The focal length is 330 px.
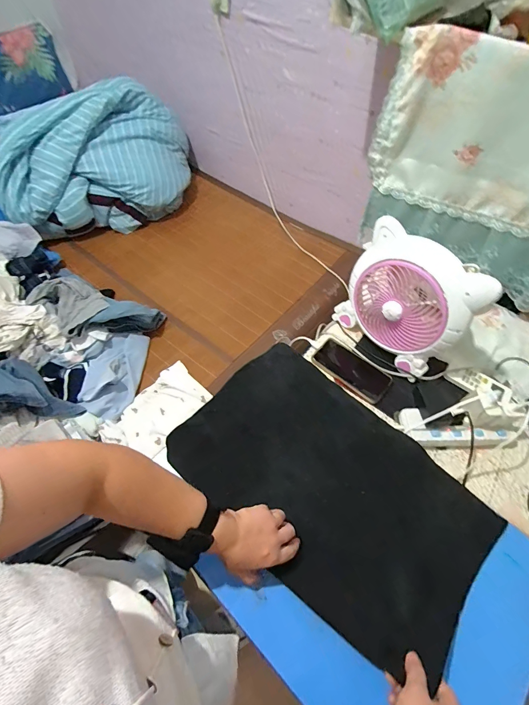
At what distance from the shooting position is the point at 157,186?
1.301 metres

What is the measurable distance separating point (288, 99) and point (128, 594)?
136.3 centimetres

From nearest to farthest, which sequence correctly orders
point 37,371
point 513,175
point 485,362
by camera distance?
1. point 513,175
2. point 485,362
3. point 37,371

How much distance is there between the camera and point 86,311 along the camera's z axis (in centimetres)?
99.6

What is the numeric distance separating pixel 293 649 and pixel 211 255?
4.005ft

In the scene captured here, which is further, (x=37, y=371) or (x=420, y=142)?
(x=37, y=371)

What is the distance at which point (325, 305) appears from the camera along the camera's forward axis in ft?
3.922

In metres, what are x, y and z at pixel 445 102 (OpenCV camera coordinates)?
(0.324, -0.447, 0.594)

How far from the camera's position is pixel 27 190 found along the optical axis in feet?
3.690

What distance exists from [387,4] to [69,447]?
0.908 metres

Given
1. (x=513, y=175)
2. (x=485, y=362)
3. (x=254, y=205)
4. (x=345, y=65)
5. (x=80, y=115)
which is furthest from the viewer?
(x=254, y=205)

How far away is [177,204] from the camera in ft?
4.621

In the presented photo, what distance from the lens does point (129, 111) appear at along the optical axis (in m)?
1.217

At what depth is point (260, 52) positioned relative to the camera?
1.049 metres

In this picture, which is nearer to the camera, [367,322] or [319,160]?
[367,322]

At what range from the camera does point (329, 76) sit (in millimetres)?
1031

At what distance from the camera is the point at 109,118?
3.901ft

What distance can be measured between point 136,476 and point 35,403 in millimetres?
627

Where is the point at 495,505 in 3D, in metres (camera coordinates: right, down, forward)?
(0.401, 0.267, 0.578)

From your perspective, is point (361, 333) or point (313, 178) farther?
point (313, 178)

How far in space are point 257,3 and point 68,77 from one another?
1.372 metres

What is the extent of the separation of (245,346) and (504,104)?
2.722ft

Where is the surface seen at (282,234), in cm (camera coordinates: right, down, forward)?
(7.5, -50.0, 141.2)
